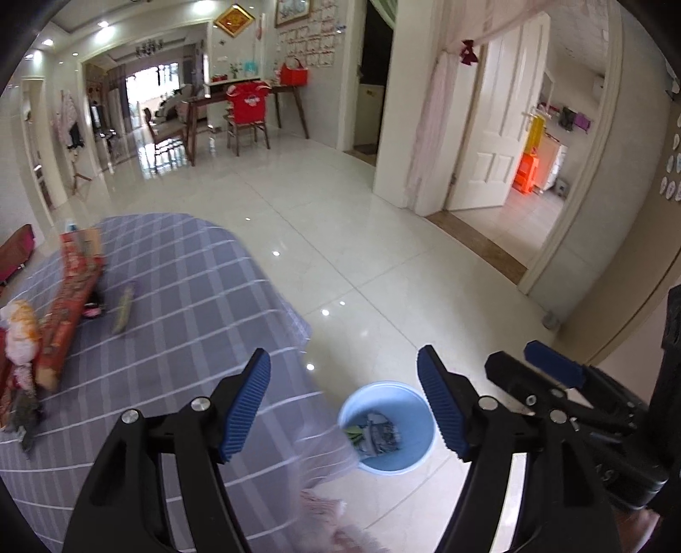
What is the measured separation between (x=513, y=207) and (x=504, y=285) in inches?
51.97

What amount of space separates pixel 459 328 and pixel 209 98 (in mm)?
2938

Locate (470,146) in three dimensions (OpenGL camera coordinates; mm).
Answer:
(855, 916, -1414)

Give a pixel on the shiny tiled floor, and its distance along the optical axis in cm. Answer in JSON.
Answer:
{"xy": [341, 221], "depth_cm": 156.2}

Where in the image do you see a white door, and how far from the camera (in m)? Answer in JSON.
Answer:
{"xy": [498, 128], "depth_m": 1.370}

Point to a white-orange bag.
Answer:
[21,336]

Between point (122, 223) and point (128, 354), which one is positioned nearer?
point (128, 354)

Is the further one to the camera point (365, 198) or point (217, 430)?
point (365, 198)

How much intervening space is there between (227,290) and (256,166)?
7.635ft

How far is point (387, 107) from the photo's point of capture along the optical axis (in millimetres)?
1387

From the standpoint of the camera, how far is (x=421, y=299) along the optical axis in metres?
1.165

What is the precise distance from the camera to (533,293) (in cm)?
120.2

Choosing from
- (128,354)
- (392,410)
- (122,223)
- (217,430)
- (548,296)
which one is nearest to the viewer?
(217,430)

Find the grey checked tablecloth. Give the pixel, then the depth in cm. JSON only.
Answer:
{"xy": [192, 298], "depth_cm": 20.3}

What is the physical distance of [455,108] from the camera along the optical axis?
115.4cm

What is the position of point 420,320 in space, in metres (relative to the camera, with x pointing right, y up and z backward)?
(0.334, -0.157, -1.081)

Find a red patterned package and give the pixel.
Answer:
[68, 315]

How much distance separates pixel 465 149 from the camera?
1.428 metres

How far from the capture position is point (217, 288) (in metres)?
0.213

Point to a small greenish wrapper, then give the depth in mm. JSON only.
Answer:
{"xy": [124, 309], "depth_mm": 180}

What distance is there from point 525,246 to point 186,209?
99.64 inches

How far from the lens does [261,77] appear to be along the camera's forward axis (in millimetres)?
2956

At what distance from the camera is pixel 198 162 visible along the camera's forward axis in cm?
228.8
